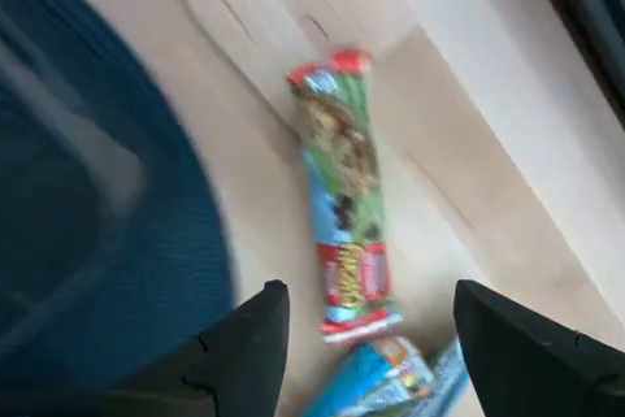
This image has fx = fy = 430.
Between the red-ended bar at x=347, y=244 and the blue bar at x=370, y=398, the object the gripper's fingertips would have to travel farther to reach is the blue bar.
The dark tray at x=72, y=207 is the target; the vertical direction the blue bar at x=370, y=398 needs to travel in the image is up.
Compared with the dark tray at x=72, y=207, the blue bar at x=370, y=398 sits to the right in the photo.
